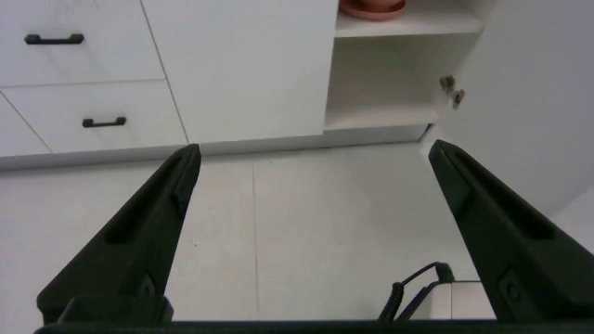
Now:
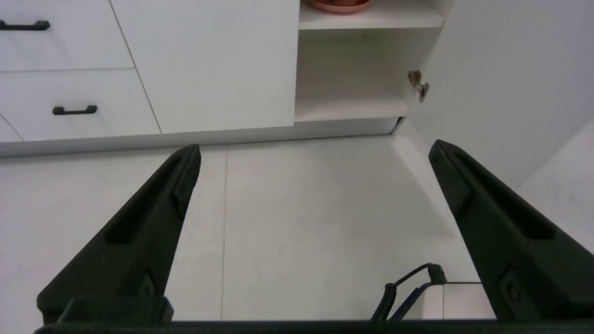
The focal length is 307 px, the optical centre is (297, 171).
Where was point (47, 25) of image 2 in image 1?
[82, 38]
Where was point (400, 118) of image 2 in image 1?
[429, 125]
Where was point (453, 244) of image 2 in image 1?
hidden
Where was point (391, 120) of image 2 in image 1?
[420, 127]
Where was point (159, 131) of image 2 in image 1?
[186, 141]
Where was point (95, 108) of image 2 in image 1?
[124, 119]
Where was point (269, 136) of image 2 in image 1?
[295, 144]
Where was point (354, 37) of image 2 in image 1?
[377, 41]
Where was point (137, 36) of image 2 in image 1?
[170, 47]
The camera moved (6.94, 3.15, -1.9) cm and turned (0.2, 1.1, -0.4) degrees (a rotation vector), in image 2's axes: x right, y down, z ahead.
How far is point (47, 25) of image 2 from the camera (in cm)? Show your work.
In image 1: (82, 38)
Lens distortion: small
Corrected for the turn = (82, 38) rotated by (-0.2, -1.1, 0.4) degrees = (74, 36)
Shift in x = 74 - 47 = 27 px
Pixels from centre = 74 - 297 = -223 px
Depth = (focal length * move right - pixels from centre * move ahead) / shift = (307 * 6.94 - (-223) * (-1.9)) / 27 = (2130.58 - 423.7) / 27 = 1706.88 / 27 = 63.2 cm
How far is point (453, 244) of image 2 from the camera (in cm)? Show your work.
In image 1: hidden, so can't triangulate
Depth by eye ≈ 81.5 cm
